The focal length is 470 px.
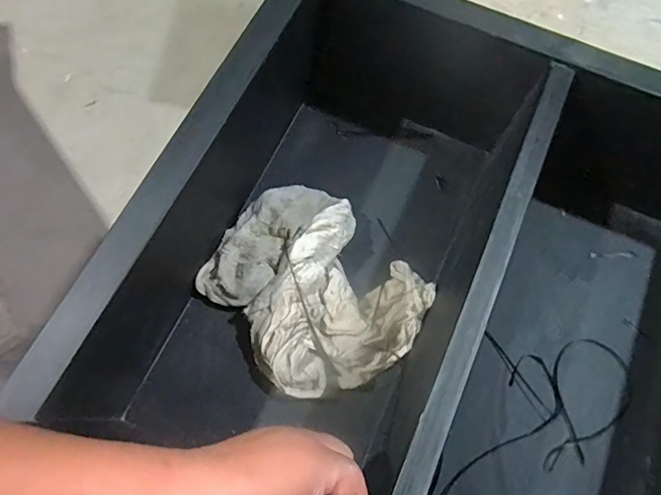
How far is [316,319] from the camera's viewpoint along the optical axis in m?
0.47

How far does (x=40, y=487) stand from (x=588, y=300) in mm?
526

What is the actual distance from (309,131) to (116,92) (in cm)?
117.3

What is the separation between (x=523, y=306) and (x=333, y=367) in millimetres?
217

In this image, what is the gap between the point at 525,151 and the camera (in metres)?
0.41

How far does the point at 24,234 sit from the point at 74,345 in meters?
1.27

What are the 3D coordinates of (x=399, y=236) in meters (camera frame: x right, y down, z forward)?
(0.079, -0.013, 0.545)

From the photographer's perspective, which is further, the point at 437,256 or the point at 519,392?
the point at 437,256

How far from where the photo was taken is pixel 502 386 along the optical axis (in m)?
0.49

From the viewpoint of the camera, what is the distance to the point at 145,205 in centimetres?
35.6

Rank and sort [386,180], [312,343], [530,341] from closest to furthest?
[312,343]
[530,341]
[386,180]

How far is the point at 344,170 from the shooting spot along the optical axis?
56.8 centimetres

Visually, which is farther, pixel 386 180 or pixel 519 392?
pixel 386 180

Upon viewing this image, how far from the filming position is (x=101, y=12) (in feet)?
5.09

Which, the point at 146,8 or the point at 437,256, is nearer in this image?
the point at 437,256

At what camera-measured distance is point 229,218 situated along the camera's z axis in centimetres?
51.6

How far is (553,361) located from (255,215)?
0.35 metres

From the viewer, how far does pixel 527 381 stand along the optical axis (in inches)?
19.38

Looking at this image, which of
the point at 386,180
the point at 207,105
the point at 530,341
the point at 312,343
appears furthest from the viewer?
the point at 386,180

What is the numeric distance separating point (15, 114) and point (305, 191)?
1.47 meters

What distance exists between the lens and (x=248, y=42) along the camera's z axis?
416 millimetres

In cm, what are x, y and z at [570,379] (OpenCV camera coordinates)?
(24.7, 13.6, 49.7)

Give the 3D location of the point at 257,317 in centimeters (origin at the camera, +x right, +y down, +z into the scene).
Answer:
(-7.3, 7.0, 46.3)
